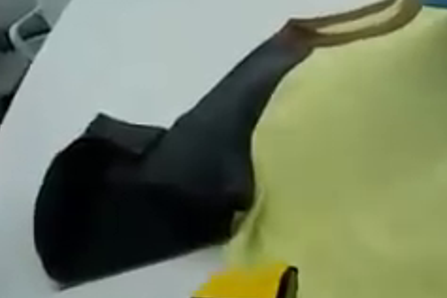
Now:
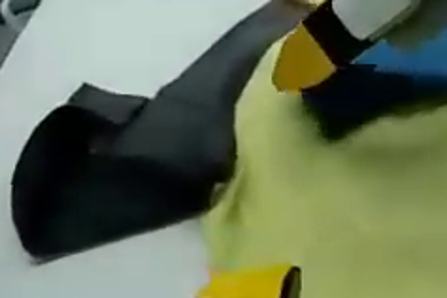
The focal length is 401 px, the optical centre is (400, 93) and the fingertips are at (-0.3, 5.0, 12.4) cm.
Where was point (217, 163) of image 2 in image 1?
[237, 191]
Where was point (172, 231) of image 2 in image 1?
[194, 257]
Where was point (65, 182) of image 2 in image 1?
[86, 210]
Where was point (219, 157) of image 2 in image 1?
[238, 186]
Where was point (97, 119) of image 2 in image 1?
[117, 150]
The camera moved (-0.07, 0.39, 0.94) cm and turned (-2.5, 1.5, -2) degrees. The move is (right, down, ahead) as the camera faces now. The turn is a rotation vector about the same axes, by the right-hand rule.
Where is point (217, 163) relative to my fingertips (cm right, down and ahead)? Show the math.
Match in image 1: (237, 191)
Lens distortion: too large to triangulate
Depth ≈ 18.0 cm
Right of the camera ≈ -9.0 cm
Down from the camera ≈ 3.4 cm
From the fingertips = (right, down, depth) − fingertips = (-9.0, 3.4, 18.0) − (-0.3, 5.0, 12.4) = (-8.7, -1.6, 5.6) cm
If I closed now, would that point be between the fingertips? no
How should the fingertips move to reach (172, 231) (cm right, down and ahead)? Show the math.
Match in image 1: (194, 257)
Lens distortion: too large to triangulate
Depth ≈ 16.7 cm
Right of the camera ≈ -11.3 cm
Down from the camera ≈ 6.8 cm
From the fingertips = (right, down, depth) − fingertips = (-11.3, 6.8, 16.7) − (-0.3, 5.0, 12.4) = (-11.0, 1.8, 4.3) cm
If I closed now, would that point be between the fingertips? no
